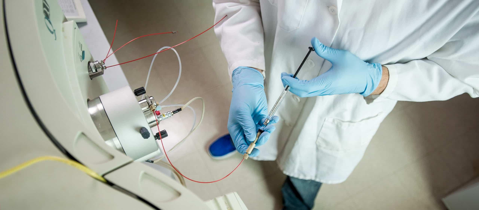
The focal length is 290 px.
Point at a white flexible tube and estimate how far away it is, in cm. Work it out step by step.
Position in the image: (190, 132)
Edges: (156, 162), (203, 100)
Span in the image = √((203 - 156)² + (162 - 100)²) = 78 px
Real span ≈ 15.1 cm
Distance from the camera = focal length × real span / span in the image = 290 × 15.1 / 78 = 56.1 cm
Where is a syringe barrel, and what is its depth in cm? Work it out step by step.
Position in the image: (277, 105)
Edges: (264, 125), (288, 85)
Span in the image = √((288 - 264)² + (125 - 85)²) = 47 px
Real span ≈ 8.8 cm
Distance from the camera = focal length × real span / span in the image = 290 × 8.8 / 47 = 54.3 cm
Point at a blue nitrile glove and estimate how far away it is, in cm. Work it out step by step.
Position in the image: (338, 74)
Edges: (281, 79), (381, 71)
Span in the image = √((381 - 281)² + (79 - 71)²) = 100 px
Real span ≈ 17.6 cm
Distance from the camera = focal length × real span / span in the image = 290 × 17.6 / 100 = 51.0 cm
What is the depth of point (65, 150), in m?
0.249
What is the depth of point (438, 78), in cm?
50.5
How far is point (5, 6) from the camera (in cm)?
27.5
